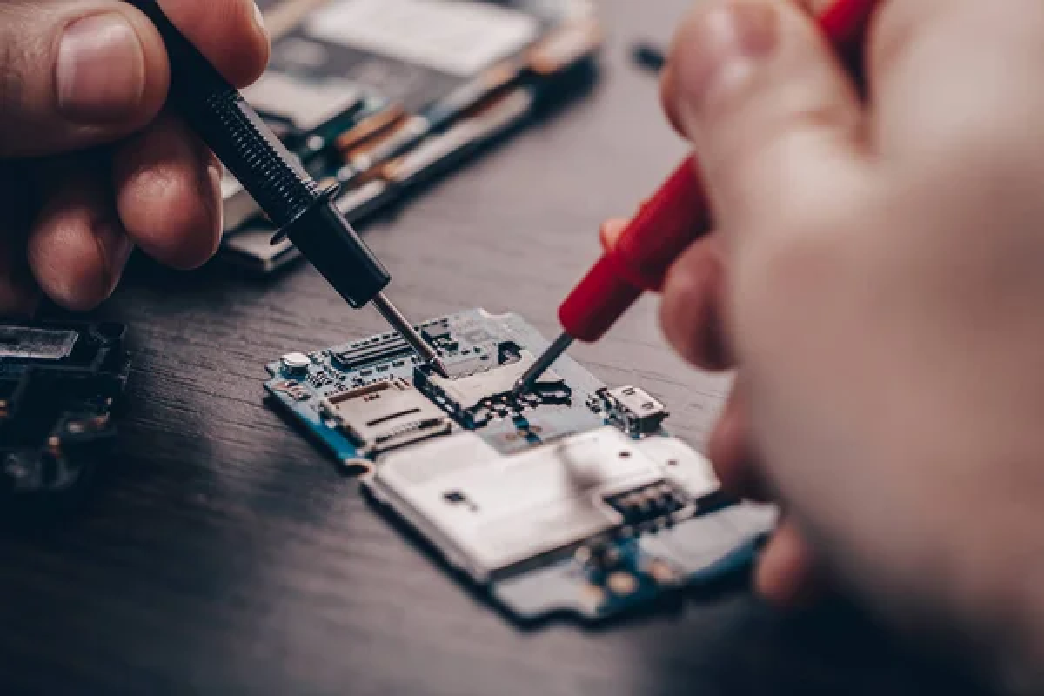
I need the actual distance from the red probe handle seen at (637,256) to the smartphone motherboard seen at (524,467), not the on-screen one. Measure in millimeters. 27 mm.
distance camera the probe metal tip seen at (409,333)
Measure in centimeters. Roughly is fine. 27 cm.
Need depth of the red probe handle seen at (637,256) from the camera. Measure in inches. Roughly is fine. 10 in.
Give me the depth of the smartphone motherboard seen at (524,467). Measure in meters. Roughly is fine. 0.24 m.
